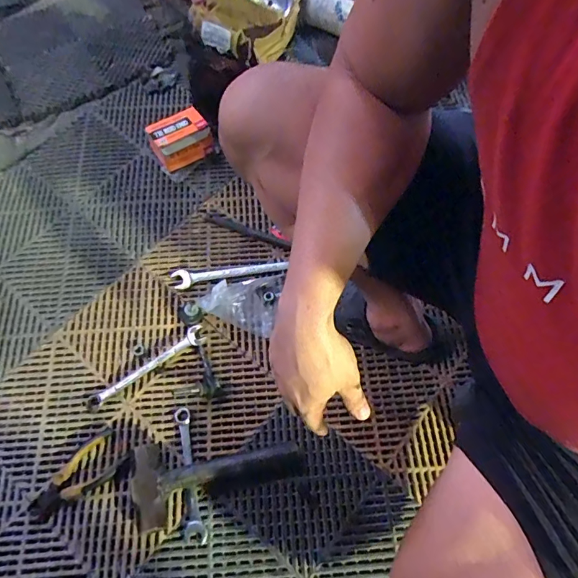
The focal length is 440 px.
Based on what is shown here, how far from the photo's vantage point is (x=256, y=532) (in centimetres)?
67.9

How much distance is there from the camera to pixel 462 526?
1.510ft

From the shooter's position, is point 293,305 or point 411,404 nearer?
point 293,305

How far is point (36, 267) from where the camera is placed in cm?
86.2

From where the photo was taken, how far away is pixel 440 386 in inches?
30.55

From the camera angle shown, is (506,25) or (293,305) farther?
(293,305)

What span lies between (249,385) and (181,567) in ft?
0.95

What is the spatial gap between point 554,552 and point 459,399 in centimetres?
33.9

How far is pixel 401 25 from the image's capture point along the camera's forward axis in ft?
1.01

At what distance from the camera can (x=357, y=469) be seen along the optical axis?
0.72m

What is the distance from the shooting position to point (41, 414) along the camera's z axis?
750 millimetres

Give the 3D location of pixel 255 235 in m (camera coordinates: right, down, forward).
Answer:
(-0.070, -0.111, 0.905)

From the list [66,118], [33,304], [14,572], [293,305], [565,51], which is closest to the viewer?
[565,51]

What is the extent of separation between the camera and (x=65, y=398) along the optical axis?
76.3 cm

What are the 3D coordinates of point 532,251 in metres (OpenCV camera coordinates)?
(0.144, -0.022, 0.258)

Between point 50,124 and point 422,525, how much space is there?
112.7 cm

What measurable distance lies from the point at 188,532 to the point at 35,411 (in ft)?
1.10

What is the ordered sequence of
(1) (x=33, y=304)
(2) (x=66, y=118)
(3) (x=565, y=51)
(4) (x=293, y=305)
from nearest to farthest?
(3) (x=565, y=51), (4) (x=293, y=305), (1) (x=33, y=304), (2) (x=66, y=118)

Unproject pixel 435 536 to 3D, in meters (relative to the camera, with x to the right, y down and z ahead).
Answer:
(0.160, 0.269, 0.476)

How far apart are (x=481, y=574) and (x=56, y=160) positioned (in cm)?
106.8

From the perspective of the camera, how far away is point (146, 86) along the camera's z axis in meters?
1.06

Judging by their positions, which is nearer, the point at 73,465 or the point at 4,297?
the point at 73,465

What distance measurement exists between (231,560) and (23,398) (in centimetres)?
44.6
